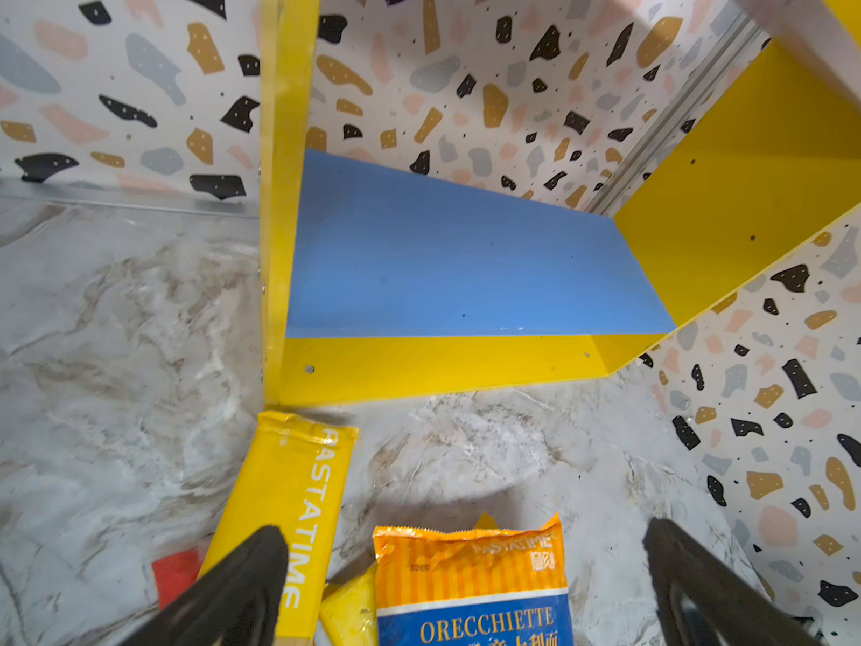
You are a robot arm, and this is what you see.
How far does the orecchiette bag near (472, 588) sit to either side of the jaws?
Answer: Right by 5 millimeters.
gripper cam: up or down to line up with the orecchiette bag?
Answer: Down.
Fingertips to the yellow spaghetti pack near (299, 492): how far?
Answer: 258 millimeters.
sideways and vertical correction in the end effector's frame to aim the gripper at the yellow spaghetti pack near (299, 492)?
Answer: Left by 138 millimeters, down by 152 millimeters.
